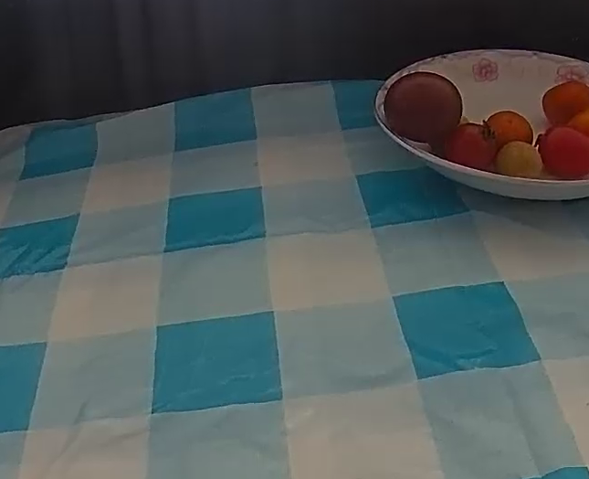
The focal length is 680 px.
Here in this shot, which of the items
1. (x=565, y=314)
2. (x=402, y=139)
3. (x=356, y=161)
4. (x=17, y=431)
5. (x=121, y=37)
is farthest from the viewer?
(x=121, y=37)

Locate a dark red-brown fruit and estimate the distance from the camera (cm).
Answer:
[424, 105], 35.6 cm

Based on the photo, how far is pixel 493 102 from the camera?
0.436m

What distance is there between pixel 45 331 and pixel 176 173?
0.144 m

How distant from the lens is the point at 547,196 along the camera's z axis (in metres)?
0.335

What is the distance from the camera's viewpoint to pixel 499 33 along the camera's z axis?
18.35 inches

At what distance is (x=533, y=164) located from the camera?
0.351 meters

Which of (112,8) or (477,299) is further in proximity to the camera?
(112,8)

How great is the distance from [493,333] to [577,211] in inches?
4.30

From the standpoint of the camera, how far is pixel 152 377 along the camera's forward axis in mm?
284

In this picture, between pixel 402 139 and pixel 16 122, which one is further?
pixel 16 122

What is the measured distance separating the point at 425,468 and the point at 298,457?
48 mm

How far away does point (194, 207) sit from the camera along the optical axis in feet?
1.274

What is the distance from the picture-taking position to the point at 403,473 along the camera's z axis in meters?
0.231

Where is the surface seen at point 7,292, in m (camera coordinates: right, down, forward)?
(-0.154, 0.023, 0.343)

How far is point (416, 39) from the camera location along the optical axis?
468 millimetres

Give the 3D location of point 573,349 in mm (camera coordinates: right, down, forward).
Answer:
(118, 43, 270)

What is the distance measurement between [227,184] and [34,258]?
12.0 centimetres
